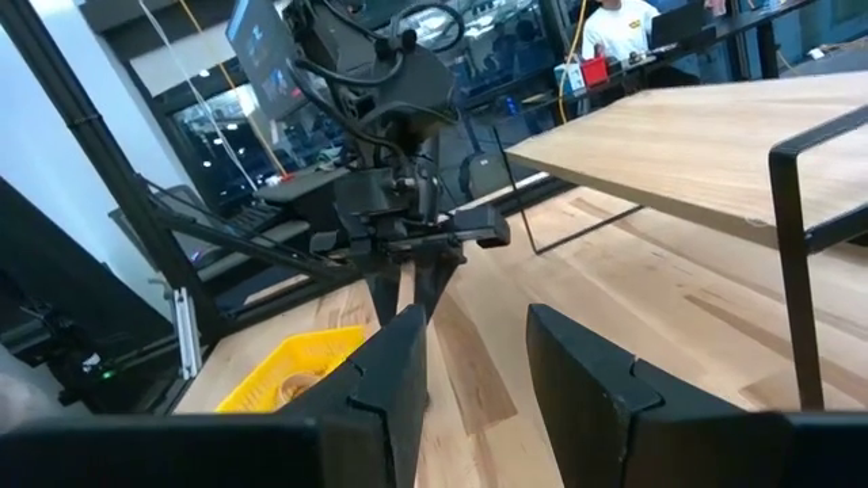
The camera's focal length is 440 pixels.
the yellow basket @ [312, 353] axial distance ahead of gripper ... 31.6 centimeters
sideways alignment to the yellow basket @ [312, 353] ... Left: 15.6 centimeters
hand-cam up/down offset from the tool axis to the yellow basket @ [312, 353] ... Down: 22.4 centimeters
